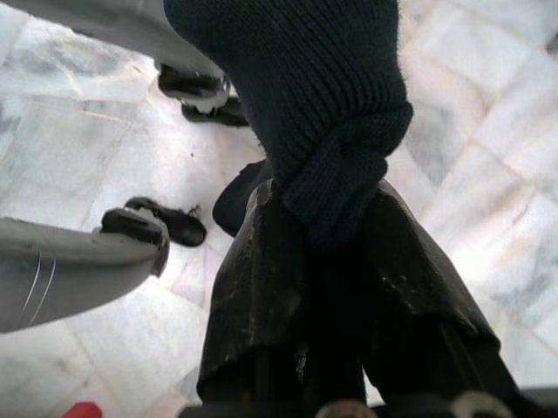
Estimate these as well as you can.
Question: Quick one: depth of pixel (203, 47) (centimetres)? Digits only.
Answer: 7.5

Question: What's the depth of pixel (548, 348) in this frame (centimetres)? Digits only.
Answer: 76.5

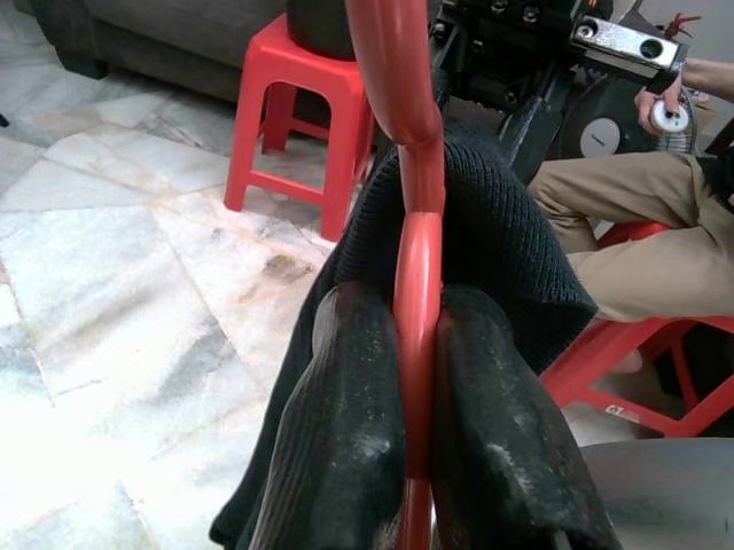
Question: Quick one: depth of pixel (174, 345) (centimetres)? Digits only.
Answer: 88.9

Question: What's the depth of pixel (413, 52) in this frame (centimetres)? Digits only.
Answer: 6.1

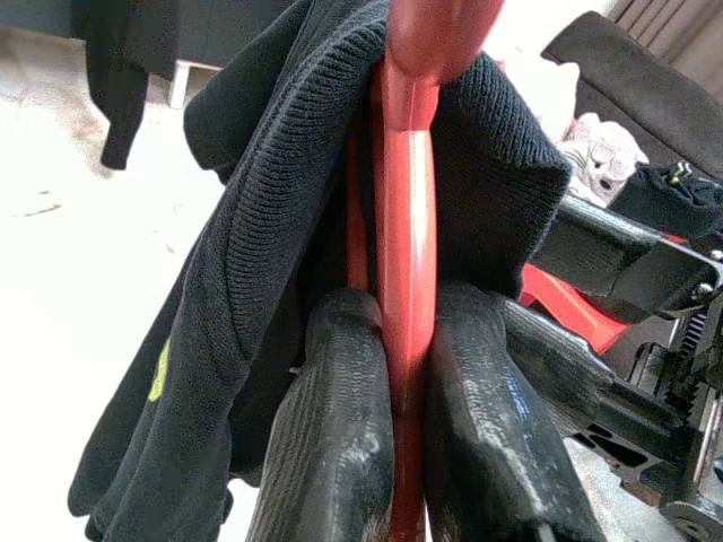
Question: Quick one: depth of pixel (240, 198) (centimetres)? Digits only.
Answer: 8.2

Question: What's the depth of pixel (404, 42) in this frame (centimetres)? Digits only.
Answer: 6.2

